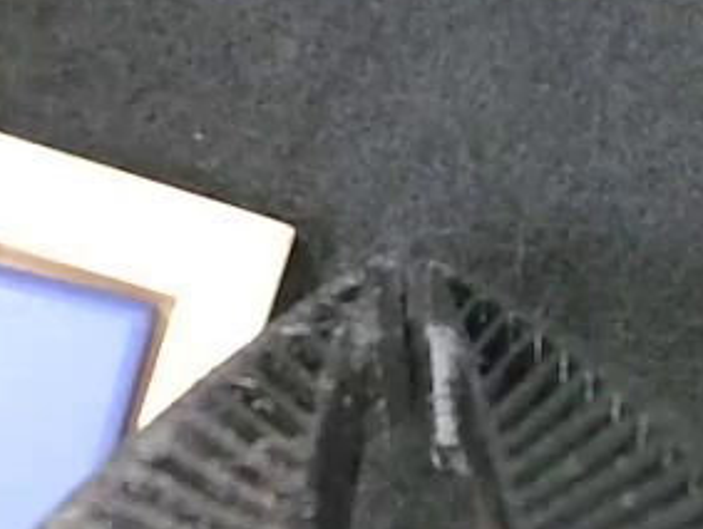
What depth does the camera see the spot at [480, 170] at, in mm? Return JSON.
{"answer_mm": 137}
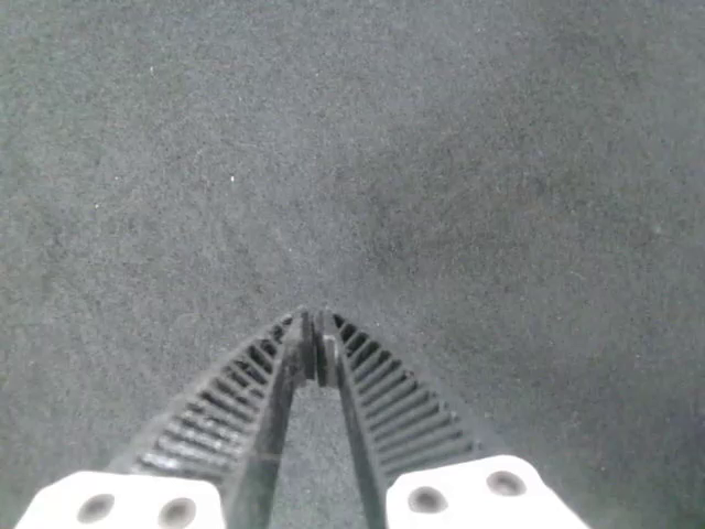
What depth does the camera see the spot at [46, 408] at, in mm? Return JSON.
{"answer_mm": 172}
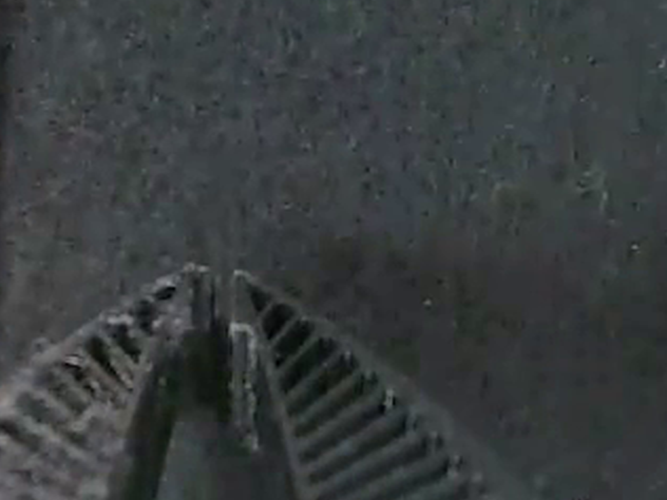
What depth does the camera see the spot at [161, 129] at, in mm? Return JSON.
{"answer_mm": 135}
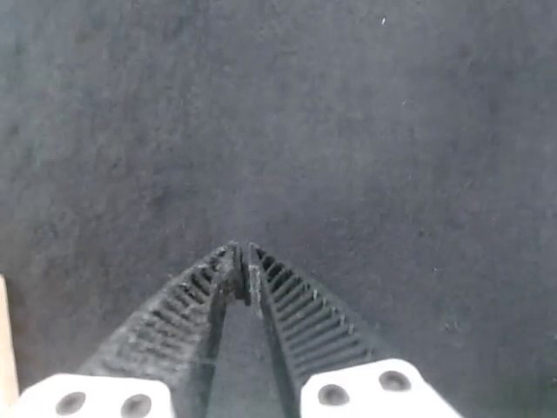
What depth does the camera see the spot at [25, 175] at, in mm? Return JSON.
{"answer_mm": 140}
